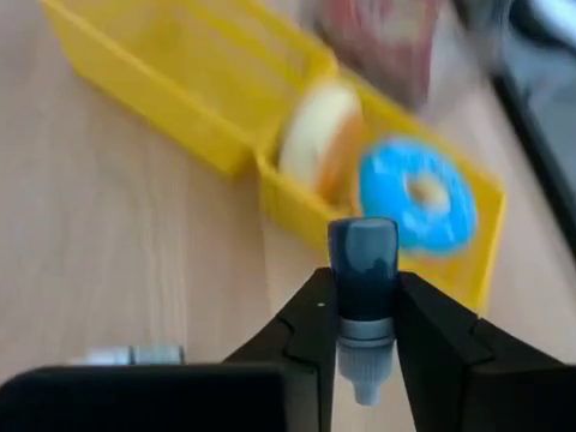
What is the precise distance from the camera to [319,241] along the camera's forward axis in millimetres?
239

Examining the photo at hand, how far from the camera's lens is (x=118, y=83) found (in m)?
0.240

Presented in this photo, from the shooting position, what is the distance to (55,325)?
193 millimetres

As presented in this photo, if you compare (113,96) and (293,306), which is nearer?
(293,306)

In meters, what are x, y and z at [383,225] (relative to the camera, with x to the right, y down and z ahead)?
(0.023, 0.002, 0.092)

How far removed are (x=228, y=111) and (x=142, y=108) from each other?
6.4 cm

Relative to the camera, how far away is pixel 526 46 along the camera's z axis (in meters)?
1.387

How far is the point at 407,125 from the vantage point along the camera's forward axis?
265mm

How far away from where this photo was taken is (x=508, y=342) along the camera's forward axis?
62 millimetres

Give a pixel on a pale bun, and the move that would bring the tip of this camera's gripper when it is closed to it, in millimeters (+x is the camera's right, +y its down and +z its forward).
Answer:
(322, 137), offset (-3, -60, 96)

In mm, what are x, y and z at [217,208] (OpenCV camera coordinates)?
(-44, -5, 251)

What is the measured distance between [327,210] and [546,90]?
5.892 ft

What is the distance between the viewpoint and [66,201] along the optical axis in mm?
224

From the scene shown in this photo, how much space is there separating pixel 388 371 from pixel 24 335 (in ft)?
0.566

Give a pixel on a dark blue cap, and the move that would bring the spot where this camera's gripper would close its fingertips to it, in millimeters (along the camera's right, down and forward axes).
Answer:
[361, 270], offset (-3, -6, -15)

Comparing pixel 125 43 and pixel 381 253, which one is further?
pixel 125 43

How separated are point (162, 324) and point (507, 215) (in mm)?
304

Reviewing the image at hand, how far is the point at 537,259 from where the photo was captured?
0.325 meters

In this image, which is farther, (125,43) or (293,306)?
(125,43)
